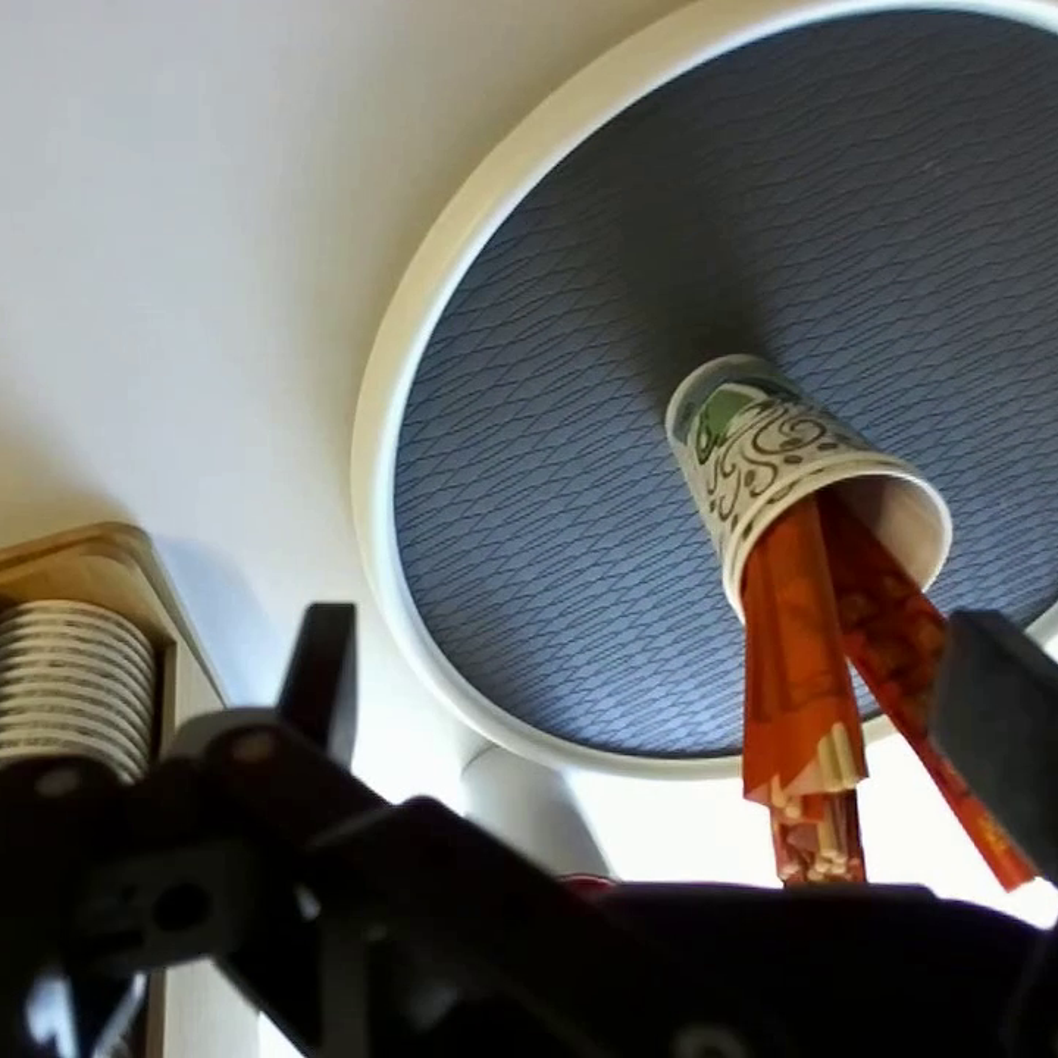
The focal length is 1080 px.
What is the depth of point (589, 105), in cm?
42.1
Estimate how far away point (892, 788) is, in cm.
73.9
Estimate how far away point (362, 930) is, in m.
0.09
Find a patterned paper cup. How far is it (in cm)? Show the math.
Pixel: (763, 445)
Edges: (701, 516), (881, 451)
Apparent size = √((881 - 701)² + (516 - 451)²) = 191 px
True size ≈ 7.3 cm
Depth = focal length · true size / apparent size = 1080 · 7.3 / 191 = 41.3 cm
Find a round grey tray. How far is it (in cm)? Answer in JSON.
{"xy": [894, 207], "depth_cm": 47.3}
